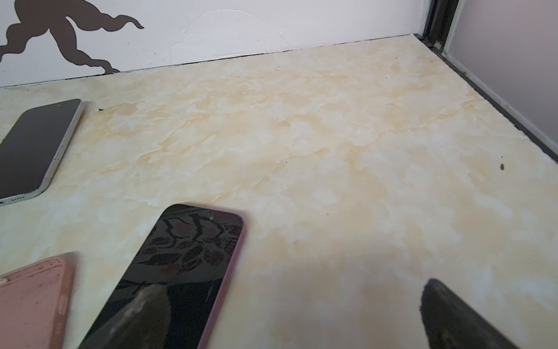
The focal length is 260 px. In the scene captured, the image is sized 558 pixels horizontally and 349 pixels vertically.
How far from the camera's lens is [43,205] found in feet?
0.825

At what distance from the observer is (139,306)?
0.285 feet

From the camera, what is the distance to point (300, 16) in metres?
0.408

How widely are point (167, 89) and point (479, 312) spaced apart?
1.276ft

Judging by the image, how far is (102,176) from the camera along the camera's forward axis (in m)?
0.266

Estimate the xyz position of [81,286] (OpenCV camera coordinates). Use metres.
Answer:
(-0.137, 0.072, 0.199)

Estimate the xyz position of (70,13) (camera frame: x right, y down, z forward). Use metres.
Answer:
(-0.316, -0.230, 0.393)

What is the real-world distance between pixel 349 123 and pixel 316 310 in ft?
0.574

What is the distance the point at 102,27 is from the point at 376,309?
50.9cm

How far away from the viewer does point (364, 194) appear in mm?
216

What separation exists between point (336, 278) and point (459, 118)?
0.209 metres

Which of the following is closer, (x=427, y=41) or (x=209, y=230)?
(x=209, y=230)

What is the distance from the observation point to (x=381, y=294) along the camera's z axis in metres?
0.169

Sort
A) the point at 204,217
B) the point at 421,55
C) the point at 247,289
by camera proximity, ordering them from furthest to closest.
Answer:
the point at 421,55, the point at 204,217, the point at 247,289

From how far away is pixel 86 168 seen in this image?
276 mm

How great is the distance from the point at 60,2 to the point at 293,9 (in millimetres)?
349

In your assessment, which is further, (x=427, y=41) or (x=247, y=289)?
(x=427, y=41)

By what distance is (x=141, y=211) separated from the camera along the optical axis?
23.4 centimetres

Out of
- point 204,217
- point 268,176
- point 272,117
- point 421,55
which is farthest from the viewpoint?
point 421,55

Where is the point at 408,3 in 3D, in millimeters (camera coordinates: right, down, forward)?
(219, -269, 402)

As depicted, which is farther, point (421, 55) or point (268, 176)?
point (421, 55)

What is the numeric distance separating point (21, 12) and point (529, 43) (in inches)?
27.25

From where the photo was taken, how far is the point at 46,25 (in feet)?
1.319
